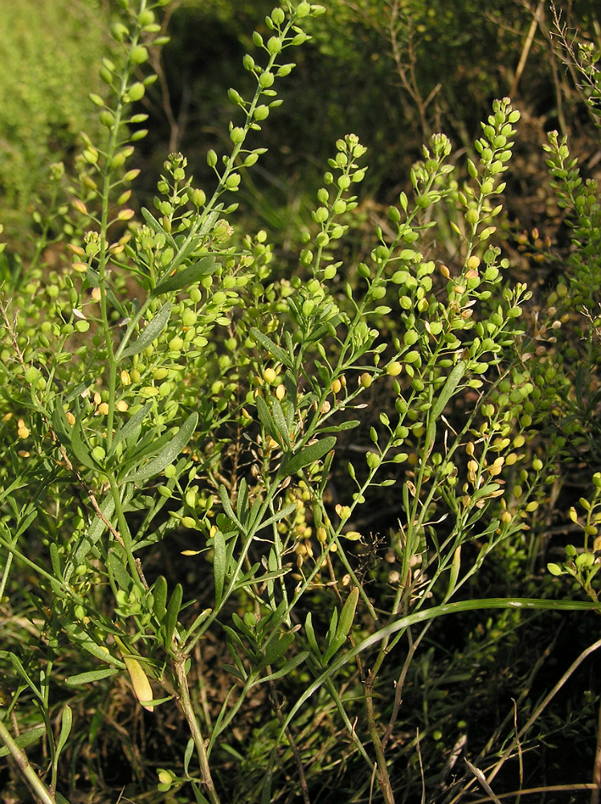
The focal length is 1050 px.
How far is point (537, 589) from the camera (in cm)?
32.9
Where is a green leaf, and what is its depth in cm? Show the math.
Pixel: (219, 565)
Edge pixels: (217, 607), (219, 531)
Size in pixels = sqrt((219 - 217)^2 + (607 - 531)^2) = 76 px
Physical size ≈ 1.8 cm
Distance from the camera = focal length * physical size / size in pixels = 1050 * 1.8 / 76 = 24.9 cm
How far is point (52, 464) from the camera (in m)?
0.278
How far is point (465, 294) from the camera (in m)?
0.269
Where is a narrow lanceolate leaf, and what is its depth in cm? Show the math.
Pixel: (443, 401)
Edge pixels: (426, 448), (461, 360)
Size in pixels = sqrt((461 - 426)^2 + (448 - 360)^2) = 95 px
Physical size ≈ 2.4 cm
Distance from the camera = focal length * physical size / size in pixels = 1050 * 2.4 / 95 = 26.5 cm
